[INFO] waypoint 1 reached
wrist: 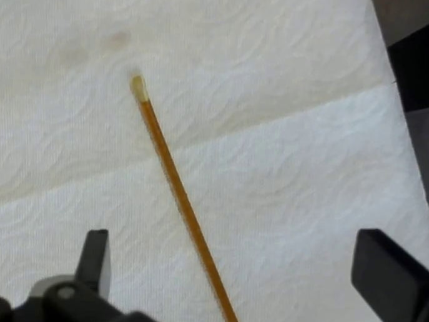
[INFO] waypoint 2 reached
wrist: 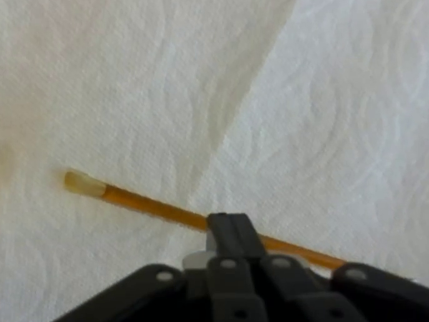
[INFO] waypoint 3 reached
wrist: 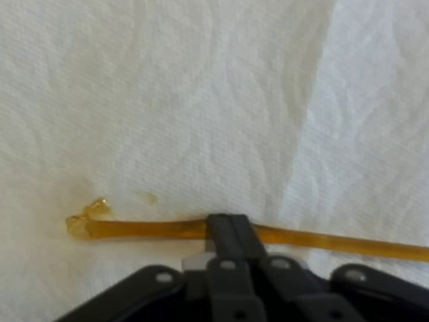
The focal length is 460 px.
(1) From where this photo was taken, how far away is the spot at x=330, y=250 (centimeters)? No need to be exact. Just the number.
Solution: 19
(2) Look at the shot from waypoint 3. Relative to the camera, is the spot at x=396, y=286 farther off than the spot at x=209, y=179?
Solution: No.
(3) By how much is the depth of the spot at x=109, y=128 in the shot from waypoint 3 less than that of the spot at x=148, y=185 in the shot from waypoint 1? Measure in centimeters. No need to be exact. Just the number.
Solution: 10
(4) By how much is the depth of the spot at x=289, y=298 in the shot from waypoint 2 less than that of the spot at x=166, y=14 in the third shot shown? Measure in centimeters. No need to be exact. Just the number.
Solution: 5
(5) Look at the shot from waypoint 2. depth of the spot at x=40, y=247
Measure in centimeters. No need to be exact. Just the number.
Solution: 17
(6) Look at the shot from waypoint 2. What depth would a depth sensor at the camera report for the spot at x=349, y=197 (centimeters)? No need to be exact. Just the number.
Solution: 20
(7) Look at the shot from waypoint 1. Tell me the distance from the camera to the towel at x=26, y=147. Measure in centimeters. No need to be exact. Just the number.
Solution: 27
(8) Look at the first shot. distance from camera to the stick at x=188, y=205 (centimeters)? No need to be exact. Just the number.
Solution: 27
